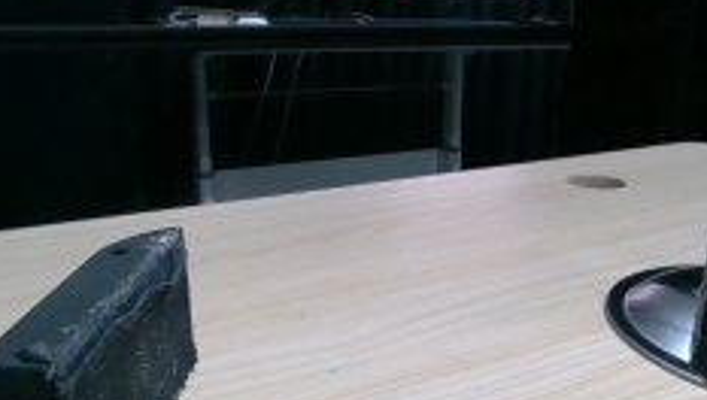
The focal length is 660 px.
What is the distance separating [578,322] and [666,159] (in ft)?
1.28

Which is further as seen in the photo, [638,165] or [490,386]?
[638,165]

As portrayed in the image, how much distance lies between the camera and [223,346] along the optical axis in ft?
0.94

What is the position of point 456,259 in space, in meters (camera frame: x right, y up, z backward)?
(0.060, -0.034, -0.379)

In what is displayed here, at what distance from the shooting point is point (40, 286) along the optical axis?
34.9 centimetres

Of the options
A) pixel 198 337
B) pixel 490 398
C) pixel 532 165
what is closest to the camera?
pixel 490 398

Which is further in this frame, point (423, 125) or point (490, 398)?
point (423, 125)

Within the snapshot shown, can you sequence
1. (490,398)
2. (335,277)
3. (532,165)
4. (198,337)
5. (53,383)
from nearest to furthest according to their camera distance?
(53,383) → (490,398) → (198,337) → (335,277) → (532,165)

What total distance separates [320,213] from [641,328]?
0.24 metres

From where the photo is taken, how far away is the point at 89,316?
73mm

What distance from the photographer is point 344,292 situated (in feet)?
1.10

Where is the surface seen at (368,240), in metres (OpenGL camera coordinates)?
(0.010, -0.026, -0.410)

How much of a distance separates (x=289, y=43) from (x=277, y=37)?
22 mm

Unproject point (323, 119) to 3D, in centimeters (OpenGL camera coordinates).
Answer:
(-6.1, 16.6, -137.9)

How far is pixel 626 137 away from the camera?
1410mm

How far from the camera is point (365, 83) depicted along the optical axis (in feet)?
4.57

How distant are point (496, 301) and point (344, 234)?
0.414 feet

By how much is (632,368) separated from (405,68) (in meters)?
1.21

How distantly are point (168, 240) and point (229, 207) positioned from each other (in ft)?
1.26

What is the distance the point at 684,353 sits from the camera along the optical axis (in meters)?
0.26

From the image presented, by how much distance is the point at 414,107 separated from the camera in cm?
144.6

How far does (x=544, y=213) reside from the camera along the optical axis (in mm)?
458
